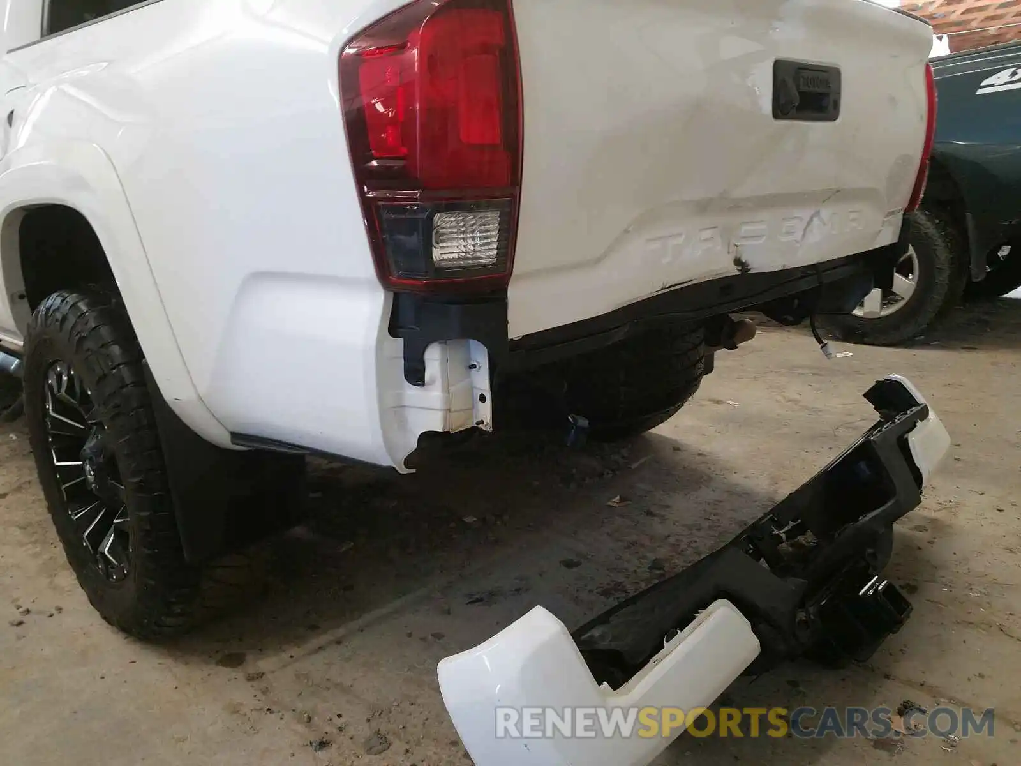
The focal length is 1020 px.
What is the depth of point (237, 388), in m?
1.819
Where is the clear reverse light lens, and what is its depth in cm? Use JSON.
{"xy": [466, 239], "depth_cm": 155.1}
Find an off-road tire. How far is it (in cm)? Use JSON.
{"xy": [138, 466], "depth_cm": 202.7}
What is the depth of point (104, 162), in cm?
188.8
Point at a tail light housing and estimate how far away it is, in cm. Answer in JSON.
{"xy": [927, 141], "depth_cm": 240.2}
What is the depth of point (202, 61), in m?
1.731
